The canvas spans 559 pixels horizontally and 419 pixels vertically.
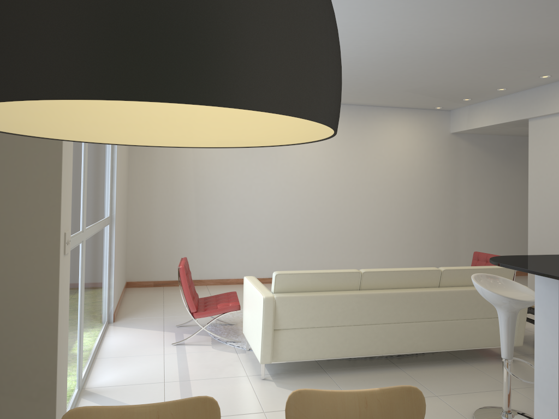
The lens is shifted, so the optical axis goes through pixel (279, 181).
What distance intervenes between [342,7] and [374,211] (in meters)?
5.26

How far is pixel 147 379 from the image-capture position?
13.3 feet

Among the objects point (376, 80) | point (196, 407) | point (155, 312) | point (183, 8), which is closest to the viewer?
point (183, 8)

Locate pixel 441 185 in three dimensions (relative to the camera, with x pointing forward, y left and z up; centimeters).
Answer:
(918, -308, -9)

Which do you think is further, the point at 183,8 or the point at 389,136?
the point at 389,136

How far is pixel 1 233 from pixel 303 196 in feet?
21.7

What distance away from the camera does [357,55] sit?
561cm

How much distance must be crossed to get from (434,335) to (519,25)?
3.00 m

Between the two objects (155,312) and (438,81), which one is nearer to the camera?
(155,312)

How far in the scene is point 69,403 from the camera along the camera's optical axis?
3.37m

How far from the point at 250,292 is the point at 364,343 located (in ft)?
3.69

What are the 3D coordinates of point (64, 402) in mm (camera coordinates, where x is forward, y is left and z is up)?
(2352, 1048, -1081)

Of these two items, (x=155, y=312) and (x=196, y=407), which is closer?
(x=196, y=407)

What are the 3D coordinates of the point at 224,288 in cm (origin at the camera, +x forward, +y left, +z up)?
(784, 90, -175)

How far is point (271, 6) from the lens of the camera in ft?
1.89

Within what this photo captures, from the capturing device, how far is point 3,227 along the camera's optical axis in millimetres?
2135

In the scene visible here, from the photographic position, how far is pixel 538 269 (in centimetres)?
257

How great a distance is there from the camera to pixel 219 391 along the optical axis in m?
3.85

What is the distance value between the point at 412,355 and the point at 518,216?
598 cm

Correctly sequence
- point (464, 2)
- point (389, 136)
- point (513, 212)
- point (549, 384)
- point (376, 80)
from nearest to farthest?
1. point (549, 384)
2. point (464, 2)
3. point (376, 80)
4. point (389, 136)
5. point (513, 212)

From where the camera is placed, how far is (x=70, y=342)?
3362 millimetres

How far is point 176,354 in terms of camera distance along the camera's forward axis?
470cm

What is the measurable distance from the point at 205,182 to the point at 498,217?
5736 millimetres
